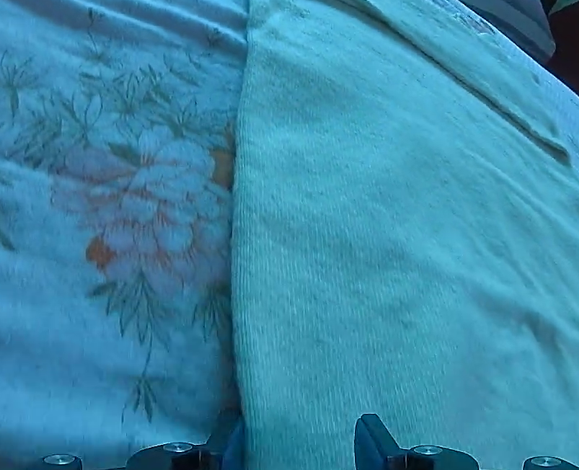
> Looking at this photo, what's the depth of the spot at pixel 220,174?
219 millimeters
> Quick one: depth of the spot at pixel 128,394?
148 millimeters
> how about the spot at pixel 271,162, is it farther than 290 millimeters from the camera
no
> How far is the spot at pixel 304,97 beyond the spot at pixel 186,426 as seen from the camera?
123 millimeters
